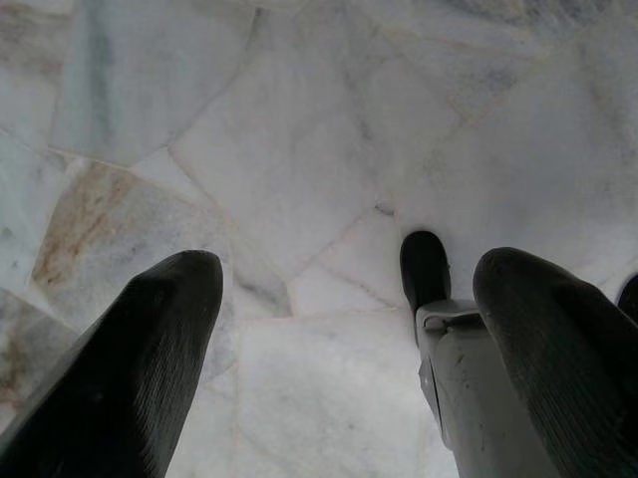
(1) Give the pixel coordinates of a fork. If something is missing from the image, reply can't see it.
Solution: can't see it
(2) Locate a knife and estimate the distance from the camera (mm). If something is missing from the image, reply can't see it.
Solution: can't see it
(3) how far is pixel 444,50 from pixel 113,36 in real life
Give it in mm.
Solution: About 577 mm.
